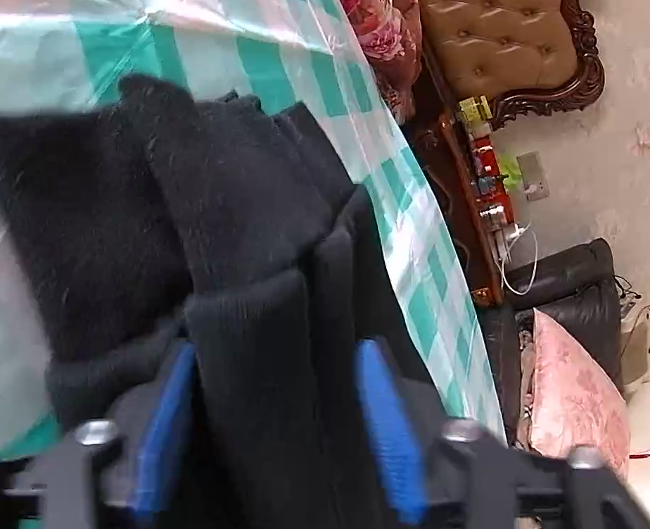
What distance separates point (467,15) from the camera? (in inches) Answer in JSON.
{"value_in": 46.6}

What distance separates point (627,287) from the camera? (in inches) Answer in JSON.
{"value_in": 56.3}

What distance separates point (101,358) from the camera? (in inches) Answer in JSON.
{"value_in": 3.9}

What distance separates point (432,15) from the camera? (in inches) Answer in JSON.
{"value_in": 48.0}

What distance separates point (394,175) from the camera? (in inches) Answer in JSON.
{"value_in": 19.8}

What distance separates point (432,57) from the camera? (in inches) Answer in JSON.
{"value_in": 50.2}

